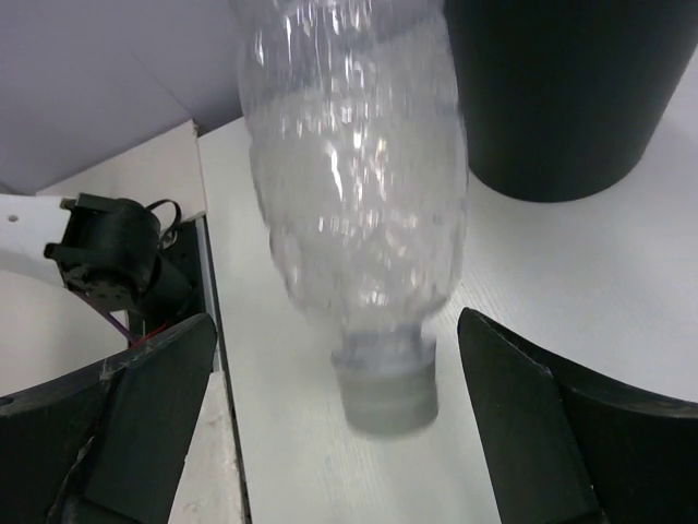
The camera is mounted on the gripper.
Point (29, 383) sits 48.5cm from the camera.
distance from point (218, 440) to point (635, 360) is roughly 35.1cm
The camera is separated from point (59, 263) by 33.9cm.
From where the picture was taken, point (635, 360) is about 32.5cm away.
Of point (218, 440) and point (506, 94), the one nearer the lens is point (506, 94).
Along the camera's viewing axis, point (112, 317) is 46.8cm out.
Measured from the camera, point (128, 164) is 62.1cm away.
